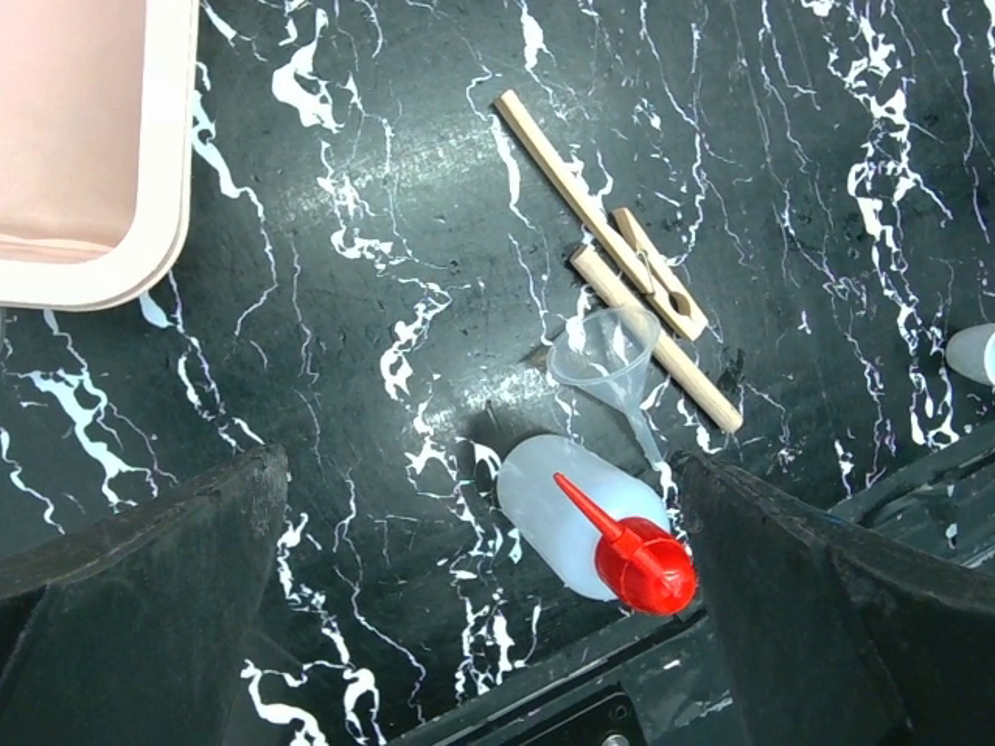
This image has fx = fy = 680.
If the photo were read like a map with north at the top, which of the white cup or the bottle at pixel (616, 571) would be further north? -> The white cup.
Between saying the white cup is on the photo's right and saying it is on the photo's left, which is accurate, the second or the first? -> The first.
If you trim the photo inward from its left edge, which gets cut off first, the white cup or the bottle at pixel (616, 571)? -> The bottle.
Reading the picture downward from its upper edge, which comes last, the white cup or the bottle at pixel (616, 571)? -> The bottle.
